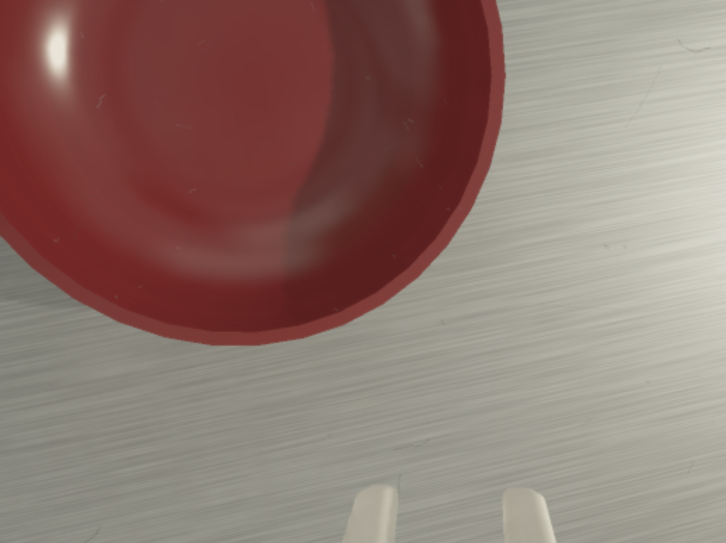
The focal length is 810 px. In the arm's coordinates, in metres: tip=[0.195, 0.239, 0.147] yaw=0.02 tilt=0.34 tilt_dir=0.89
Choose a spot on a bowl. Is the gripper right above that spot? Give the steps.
Bowl: at (243, 153)
Where the gripper would land: (365, 313)
Offset right in the picture: about -0.024 m
Offset up in the picture: about 0.032 m
Picture right, in the arm's axes = (cos(yaw), sin(yaw)) = (cos(0.02), sin(0.02)) = (1.000, 0.020)
Picture up, in the arm's axes = (-sin(yaw), cos(yaw)) = (-0.020, 1.000)
Move = offset right * picture right + offset up * picture up = -0.024 * (1.000, 0.020) + 0.032 * (-0.020, 1.000) = (-0.025, 0.032) m
New position = tip + move = (0.195, 0.239) + (-0.025, 0.032) = (0.170, 0.271) m
Length of the move = sqrt((-0.025)^2 + 0.032^2) = 0.041 m
Lined up (within 0.02 m)? 0.041 >= 0.02, so no
